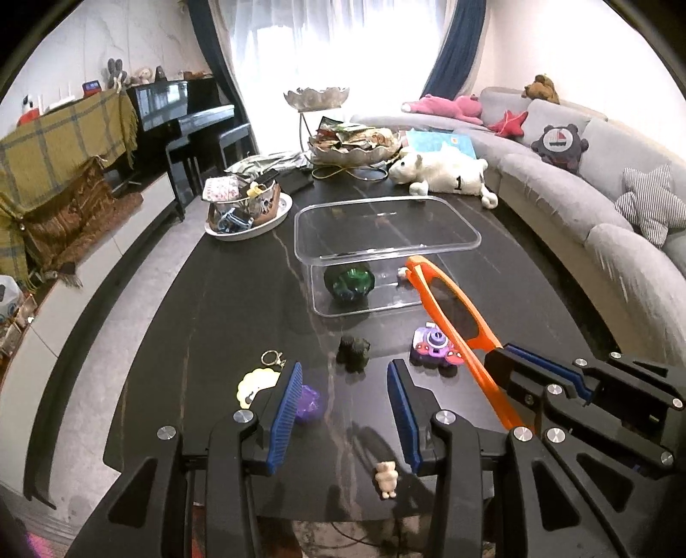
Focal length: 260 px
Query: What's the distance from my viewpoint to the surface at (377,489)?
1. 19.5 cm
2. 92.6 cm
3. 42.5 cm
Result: 1
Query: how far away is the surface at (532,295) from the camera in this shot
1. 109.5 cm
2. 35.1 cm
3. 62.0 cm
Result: 2
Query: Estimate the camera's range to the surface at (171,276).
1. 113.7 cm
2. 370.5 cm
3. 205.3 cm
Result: 1
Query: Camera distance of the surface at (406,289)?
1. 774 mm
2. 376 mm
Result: 2
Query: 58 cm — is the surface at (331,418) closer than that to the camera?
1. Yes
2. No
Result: 1
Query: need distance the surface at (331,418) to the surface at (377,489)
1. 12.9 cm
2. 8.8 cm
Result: 2
